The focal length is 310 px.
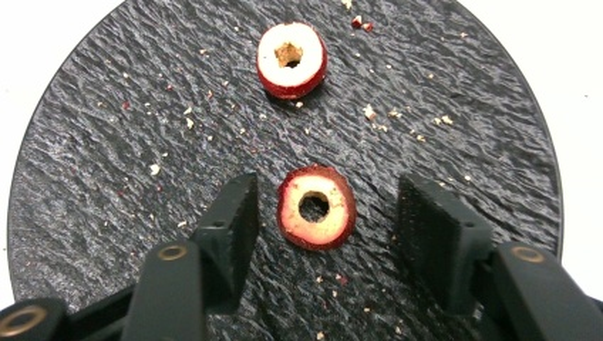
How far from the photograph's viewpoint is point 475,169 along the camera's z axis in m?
0.117

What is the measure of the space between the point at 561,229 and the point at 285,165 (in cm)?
10.1

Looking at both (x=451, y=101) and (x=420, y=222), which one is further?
(x=451, y=101)

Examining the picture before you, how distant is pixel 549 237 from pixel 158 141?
15.6 cm

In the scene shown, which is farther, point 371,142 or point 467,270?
point 371,142

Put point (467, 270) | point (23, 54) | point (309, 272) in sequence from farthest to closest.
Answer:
1. point (23, 54)
2. point (309, 272)
3. point (467, 270)

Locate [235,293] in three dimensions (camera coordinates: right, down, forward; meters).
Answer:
(-0.015, 0.029, 0.072)

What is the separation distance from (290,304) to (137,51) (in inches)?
5.06

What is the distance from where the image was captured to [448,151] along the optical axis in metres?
0.121

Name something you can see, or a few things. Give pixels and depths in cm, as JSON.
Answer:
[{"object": "black plate", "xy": [107, 142], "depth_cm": 13.6}, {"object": "cored slice", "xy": [317, 206], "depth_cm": 11.6}]

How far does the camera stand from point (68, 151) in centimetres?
13.2

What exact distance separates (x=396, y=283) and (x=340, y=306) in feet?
0.074

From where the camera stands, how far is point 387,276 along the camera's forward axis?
0.117m

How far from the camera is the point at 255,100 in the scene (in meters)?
0.137

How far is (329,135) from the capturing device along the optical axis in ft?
0.430

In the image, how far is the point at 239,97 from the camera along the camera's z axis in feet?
0.453

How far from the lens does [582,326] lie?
0.046 m

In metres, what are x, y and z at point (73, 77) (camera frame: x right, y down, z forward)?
(-0.100, -0.041, 0.135)
